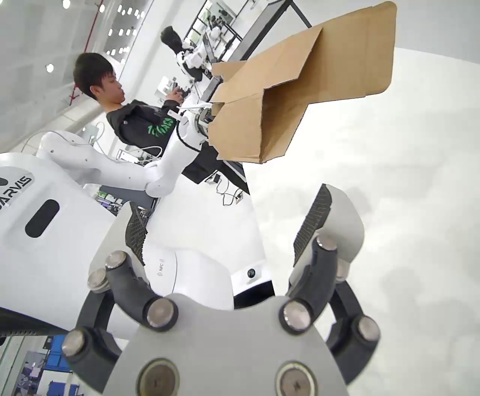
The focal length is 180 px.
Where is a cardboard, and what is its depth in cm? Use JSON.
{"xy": [344, 57], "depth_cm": 15.8}
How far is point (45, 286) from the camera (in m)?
0.239
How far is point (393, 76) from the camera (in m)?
0.396
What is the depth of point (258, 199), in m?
0.632
